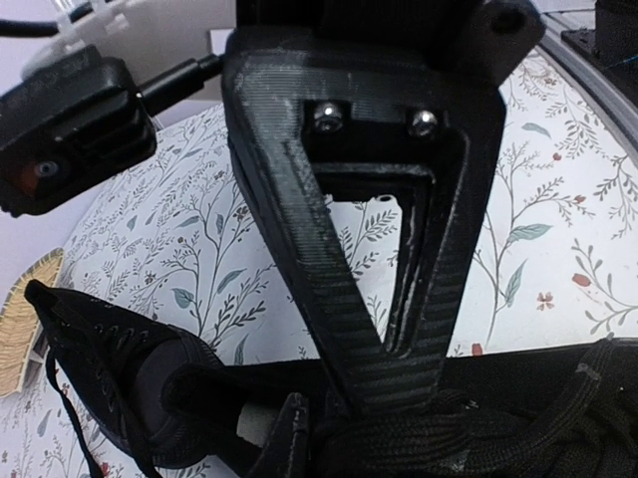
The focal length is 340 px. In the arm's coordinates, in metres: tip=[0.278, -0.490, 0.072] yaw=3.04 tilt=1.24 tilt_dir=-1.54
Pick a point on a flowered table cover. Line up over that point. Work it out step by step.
Flowered table cover: pixel (166, 246)
Going straight down, the gripper lands at: (369, 438)
Error right in the picture ≈ -0.182 m
Error up in the picture ≈ 0.179 m
Picture right, in the arm's axes = (cos(yaw), sin(yaw)) = (cos(3.04), sin(3.04)) = (-0.995, 0.101)
Picture up, in the arm's axes = (-sin(yaw), cos(yaw)) = (-0.101, -0.995)
Move = error right * picture right + error up * picture up = -0.182 * (-0.995, 0.101) + 0.179 * (-0.101, -0.995) = (0.163, -0.196) m
New position = tip + move = (0.278, -0.490) + (0.163, -0.196) = (0.441, -0.686) m
Distance to move = sqrt(0.163^2 + (-0.196)^2) = 0.255 m
Already lined up (within 0.02 m)? 0.255 >= 0.02, so no
